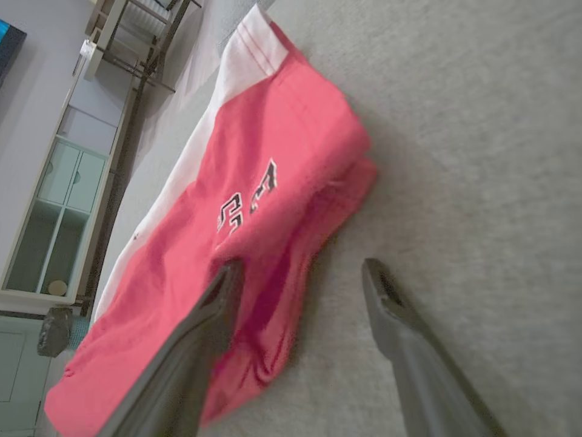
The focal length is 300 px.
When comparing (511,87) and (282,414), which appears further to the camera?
(282,414)

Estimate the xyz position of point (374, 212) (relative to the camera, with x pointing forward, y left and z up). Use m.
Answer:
(0.108, -0.030, 0.002)

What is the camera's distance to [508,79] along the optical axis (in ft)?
0.29

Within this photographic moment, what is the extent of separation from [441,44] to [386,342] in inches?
4.10

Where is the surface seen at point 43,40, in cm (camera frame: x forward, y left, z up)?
(230.5, 185.1, 133.5)

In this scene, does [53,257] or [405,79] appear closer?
[405,79]

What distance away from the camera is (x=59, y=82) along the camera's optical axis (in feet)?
7.58

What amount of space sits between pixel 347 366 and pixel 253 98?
5.67 inches

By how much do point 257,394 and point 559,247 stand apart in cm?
12.1

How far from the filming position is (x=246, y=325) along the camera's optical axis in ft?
0.41

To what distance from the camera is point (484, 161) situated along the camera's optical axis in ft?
0.28

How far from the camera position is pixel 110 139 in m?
2.17

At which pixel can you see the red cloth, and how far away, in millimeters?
[226,201], 169 millimeters

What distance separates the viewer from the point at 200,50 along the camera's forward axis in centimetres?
184.9

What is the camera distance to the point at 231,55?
177 millimetres

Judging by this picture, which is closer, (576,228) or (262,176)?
(576,228)

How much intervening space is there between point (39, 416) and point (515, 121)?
3534mm

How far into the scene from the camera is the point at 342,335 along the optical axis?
4.08 inches
